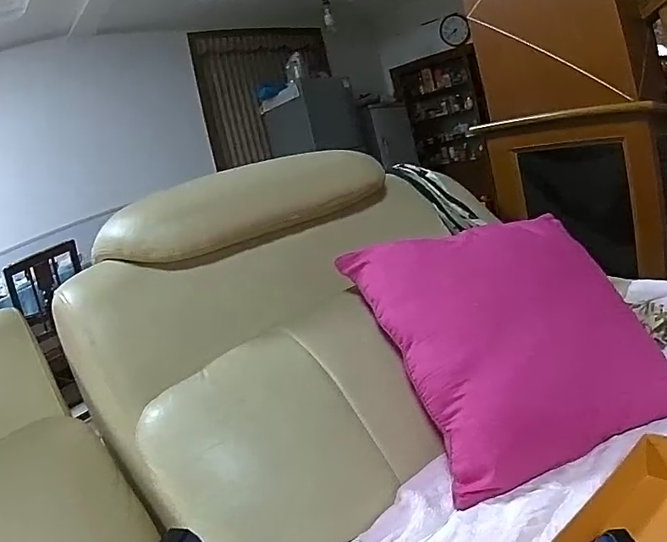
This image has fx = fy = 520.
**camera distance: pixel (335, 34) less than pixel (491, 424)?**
no

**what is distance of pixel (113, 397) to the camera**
It's about 0.65 metres away.

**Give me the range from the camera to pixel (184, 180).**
4.38 metres, roughly.

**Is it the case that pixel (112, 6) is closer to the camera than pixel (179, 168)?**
yes

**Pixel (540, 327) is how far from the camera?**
Depth: 0.61 metres.

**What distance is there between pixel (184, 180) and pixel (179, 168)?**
The distance is about 0.12 metres.

